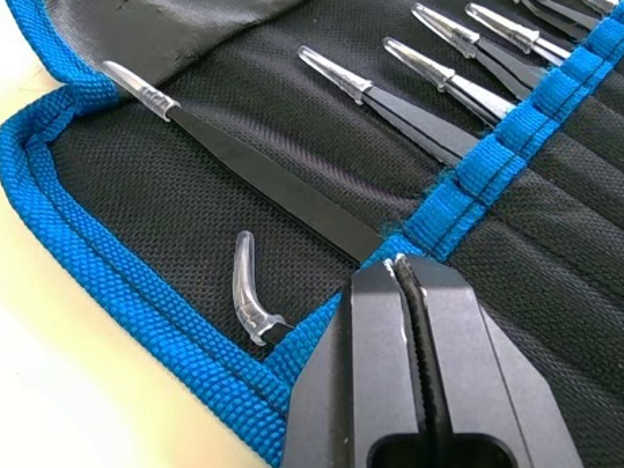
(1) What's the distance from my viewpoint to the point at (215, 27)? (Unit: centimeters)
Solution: 15.2
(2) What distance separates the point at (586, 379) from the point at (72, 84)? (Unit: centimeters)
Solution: 13.1
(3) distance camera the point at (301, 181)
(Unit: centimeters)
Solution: 12.3
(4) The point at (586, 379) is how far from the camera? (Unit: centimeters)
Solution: 9.7
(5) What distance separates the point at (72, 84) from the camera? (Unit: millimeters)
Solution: 130
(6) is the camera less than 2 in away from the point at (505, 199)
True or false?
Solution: false
